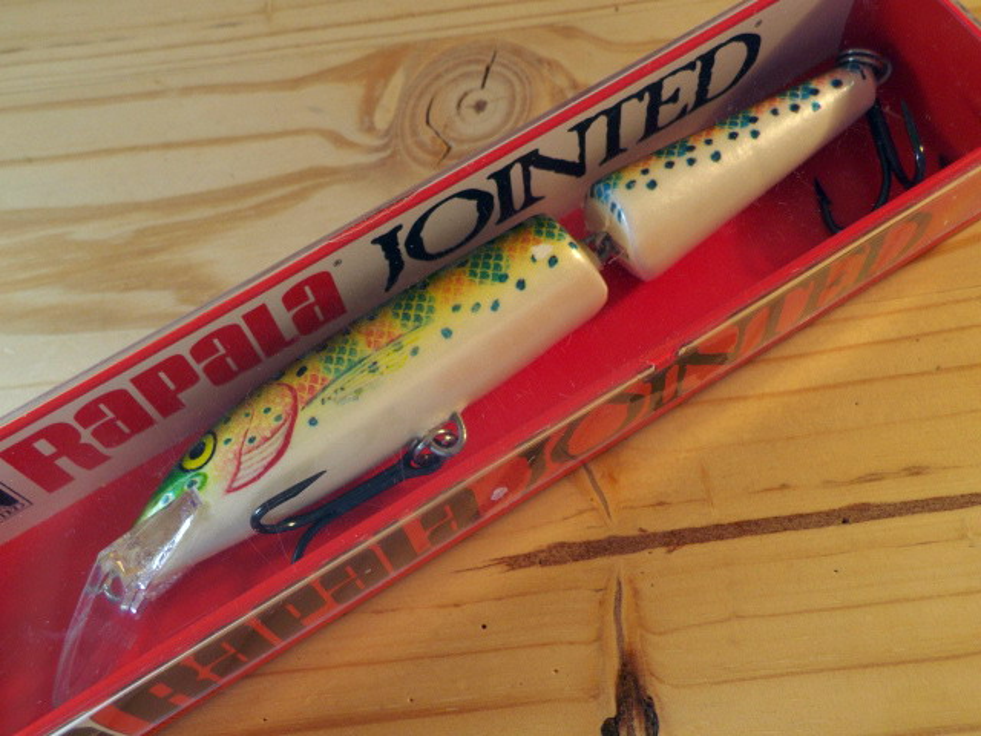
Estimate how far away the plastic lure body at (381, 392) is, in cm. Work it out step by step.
Endpoints: (103, 580), (598, 265)
Real span ≈ 8.1 cm
Apparent span = √((598 - 103)² + (580 - 265)²) = 587 px
Focal length ≈ 1080 px
Depth = focal length · real span / apparent span = 1080 · 8.1 / 587 = 14.9 cm
